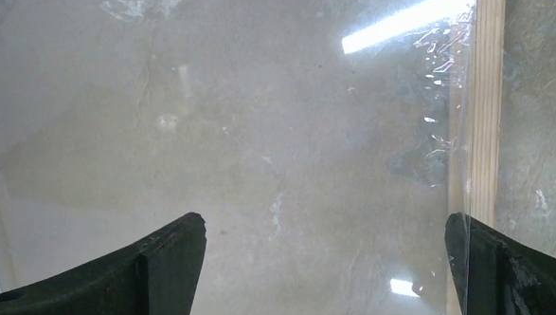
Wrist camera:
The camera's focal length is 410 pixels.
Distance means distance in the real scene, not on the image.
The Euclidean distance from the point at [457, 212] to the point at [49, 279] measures 18.0 centimetres.
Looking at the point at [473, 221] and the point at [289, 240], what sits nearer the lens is the point at [473, 221].
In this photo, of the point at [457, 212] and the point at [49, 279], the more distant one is the point at [457, 212].
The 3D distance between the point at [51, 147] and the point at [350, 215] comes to 18.2 centimetres.
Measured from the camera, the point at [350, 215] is 22.0 centimetres away.
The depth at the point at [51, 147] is 26.2 centimetres.
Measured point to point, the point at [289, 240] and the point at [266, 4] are 12.5 centimetres apart.
